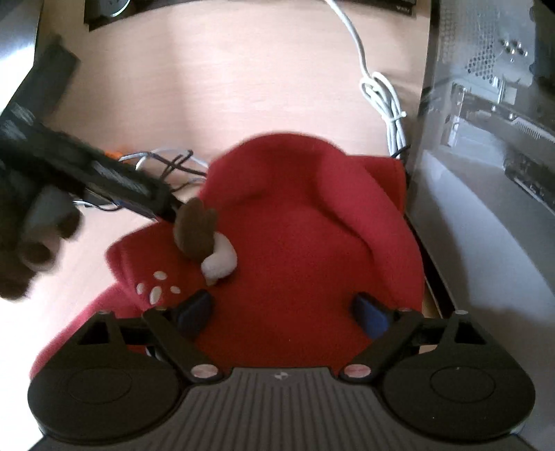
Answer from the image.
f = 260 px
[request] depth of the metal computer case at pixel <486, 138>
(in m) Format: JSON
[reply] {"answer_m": 0.176}
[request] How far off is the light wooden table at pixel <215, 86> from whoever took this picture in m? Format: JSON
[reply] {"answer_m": 0.315}
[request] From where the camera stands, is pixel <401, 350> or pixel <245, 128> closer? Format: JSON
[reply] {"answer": "pixel <401, 350>"}
